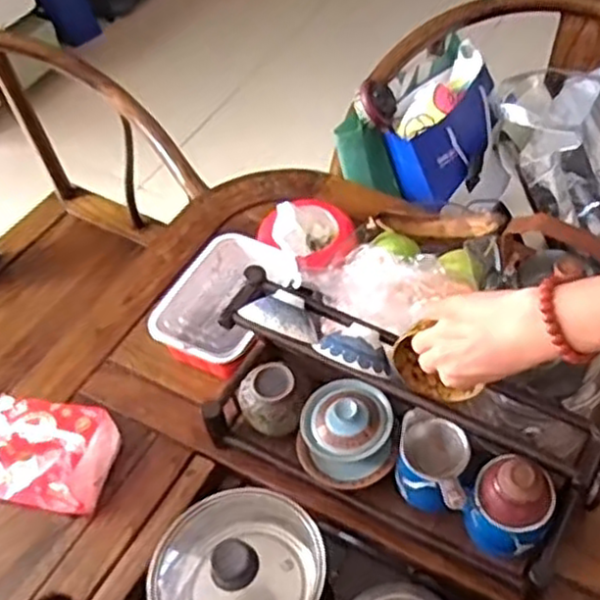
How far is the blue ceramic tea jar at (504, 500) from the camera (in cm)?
72.8
